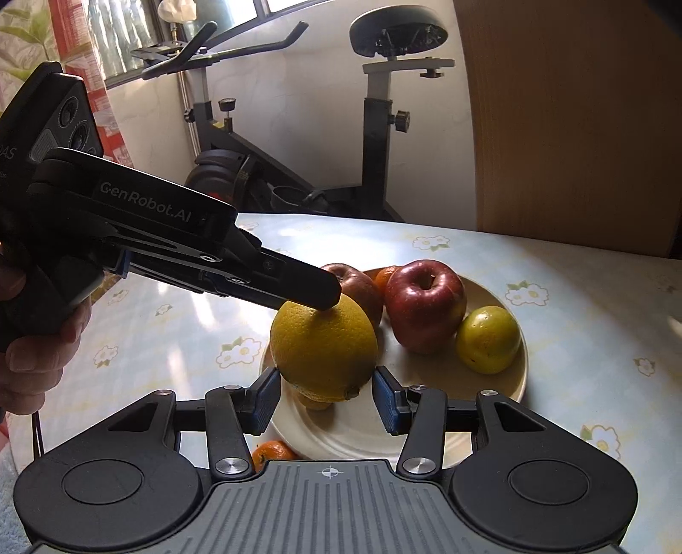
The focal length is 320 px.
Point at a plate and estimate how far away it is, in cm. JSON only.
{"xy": [517, 375], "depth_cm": 17.7}
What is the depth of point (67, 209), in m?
0.076
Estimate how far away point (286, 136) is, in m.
1.066
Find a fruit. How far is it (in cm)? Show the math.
Position in the image: (323, 349)
Endpoints: (272, 360), (377, 344)
Size in pixels = √((377 - 272)² + (360 - 344)²) = 106 px
Real size ≈ 4.6 cm
Depth = focal length × real size / size in pixels = 320 × 4.6 / 106 = 13.9 cm
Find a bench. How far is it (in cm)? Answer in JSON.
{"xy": [597, 320], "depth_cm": 20.7}
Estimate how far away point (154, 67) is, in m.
0.530
